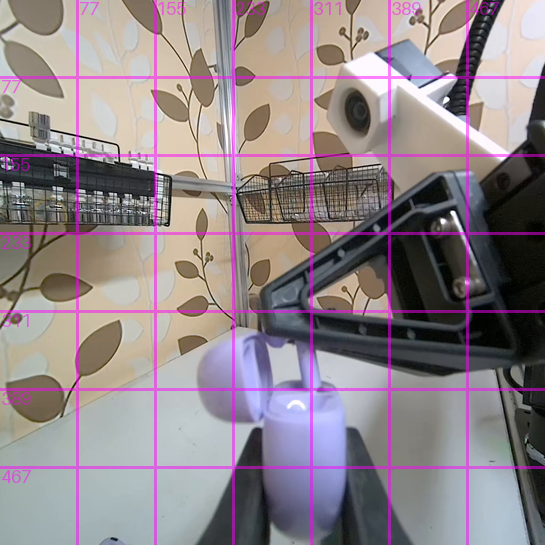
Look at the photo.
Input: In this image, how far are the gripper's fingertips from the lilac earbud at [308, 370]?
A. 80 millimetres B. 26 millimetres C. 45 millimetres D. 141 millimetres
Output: B
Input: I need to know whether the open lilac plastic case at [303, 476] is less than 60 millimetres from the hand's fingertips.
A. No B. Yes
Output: B
